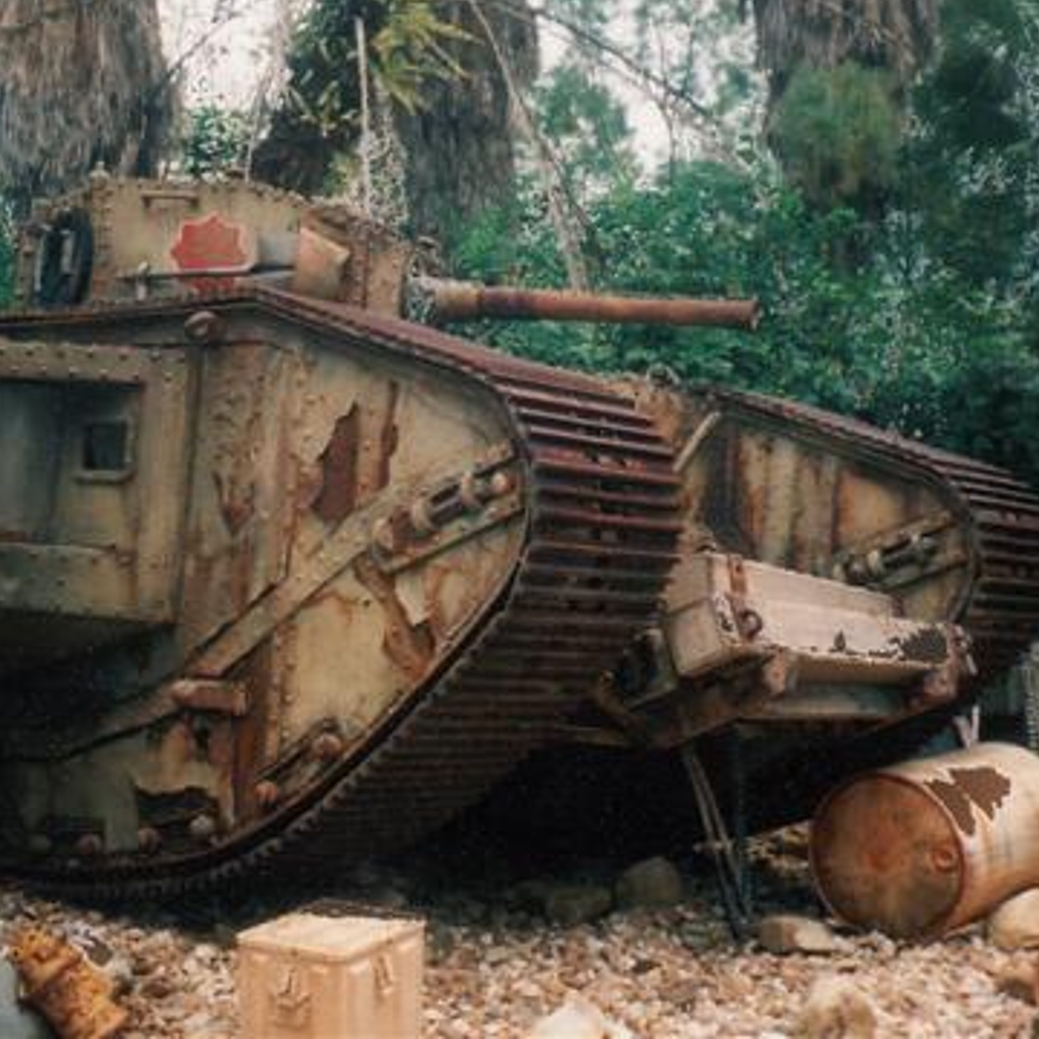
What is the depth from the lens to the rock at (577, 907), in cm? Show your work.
Edges: (544, 906), (611, 904)
Physical size across the line of sight ≈ 26.1 cm
Apparent size = sqrt((611 - 544)^2 + (906 - 904)^2) = 67 px
Focal length ≈ 1830 px
Depth = focal length * physical size / apparent size = 1830 * 26.1 / 67 = 712.9 cm
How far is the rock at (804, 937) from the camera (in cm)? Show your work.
Edges: (756, 936), (839, 937)
Physical size across the line of sight ≈ 30.0 cm
Apparent size = sqrt((839 - 756)^2 + (937 - 936)^2) = 83 px
Depth = focal length * physical size / apparent size = 1830 * 30.0 / 83 = 661.4 cm
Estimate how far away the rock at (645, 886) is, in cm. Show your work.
Edges: (614, 885), (685, 885)
Physical size across the line of sight ≈ 28.6 cm
Apparent size = 685 - 614 = 71 px
Depth = focal length * physical size / apparent size = 1830 * 28.6 / 71 = 737.2 cm
